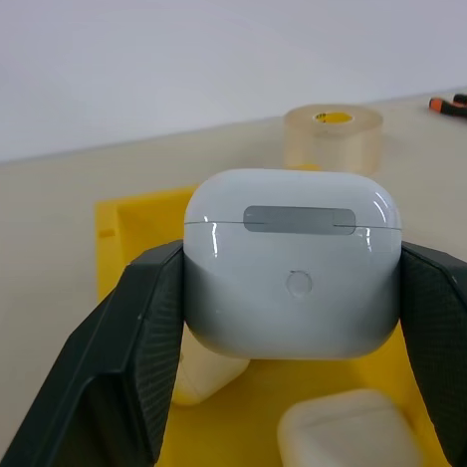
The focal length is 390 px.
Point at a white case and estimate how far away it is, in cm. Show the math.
Location: (293, 278)
Opposite edges: (185, 263), (396, 263)
Size in pixels = 396 − 185 = 211 px
True size ≈ 4.8 cm
Depth = focal length × true size / size in pixels = 390 × 4.8 / 211 = 8.9 cm
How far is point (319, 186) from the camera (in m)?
0.090
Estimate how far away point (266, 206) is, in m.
0.089
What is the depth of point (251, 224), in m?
0.088
